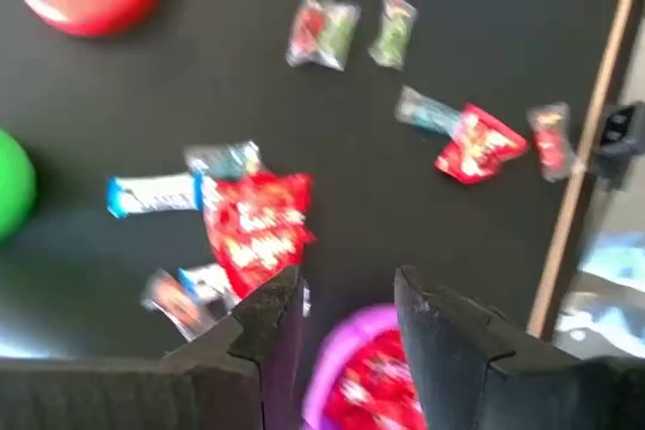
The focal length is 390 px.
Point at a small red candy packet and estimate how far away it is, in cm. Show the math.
Position in the image: (486, 143)
Edge pixels: (464, 183), (499, 121)
Span in pixels = √((499 − 464)² + (183 − 121)²) = 71 px
Actual span ≈ 7.4 cm
Distance from the camera = focal length × actual span ÷ span in pixels = 390 × 7.4 ÷ 71 = 40.6 cm
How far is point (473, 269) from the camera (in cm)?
39.9
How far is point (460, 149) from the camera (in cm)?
39.5
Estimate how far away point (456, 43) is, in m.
0.414
